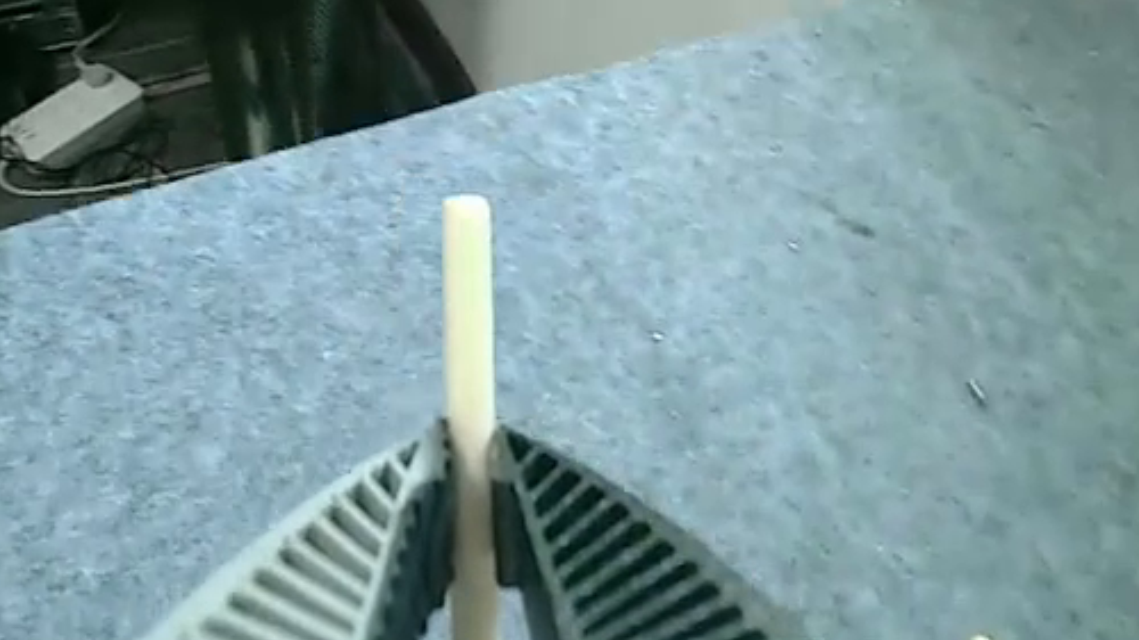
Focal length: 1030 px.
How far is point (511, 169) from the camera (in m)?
0.379
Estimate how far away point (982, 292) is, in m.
0.377
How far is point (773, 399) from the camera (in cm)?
33.3
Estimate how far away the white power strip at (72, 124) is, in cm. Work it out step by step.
True size ≈ 16.1 cm
Endpoints: (23, 158), (134, 82)
Size in pixels = √((134 - 23)² + (158 - 82)²) = 135 px
Distance from the camera = focal length × true size / size in pixels = 1030 × 16.1 / 135 = 122.8 cm
